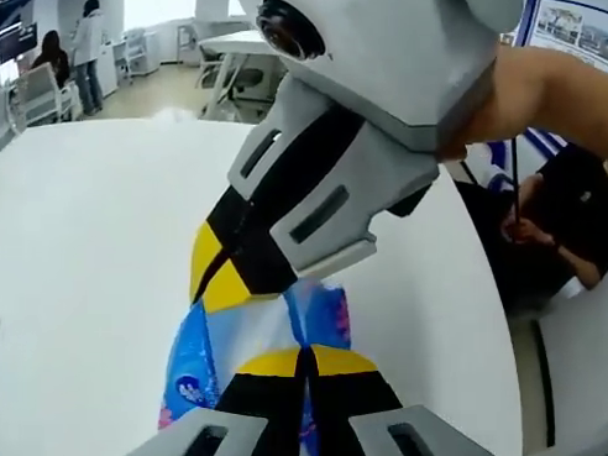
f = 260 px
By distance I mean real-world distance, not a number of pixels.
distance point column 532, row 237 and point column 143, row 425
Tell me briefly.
915 mm or so.

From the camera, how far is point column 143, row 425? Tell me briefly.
120 mm.

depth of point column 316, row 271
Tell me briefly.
The camera is 93 mm from point column 316, row 271.

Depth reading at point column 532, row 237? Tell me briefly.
557 mm.

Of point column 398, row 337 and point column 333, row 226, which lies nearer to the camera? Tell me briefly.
Closer: point column 333, row 226

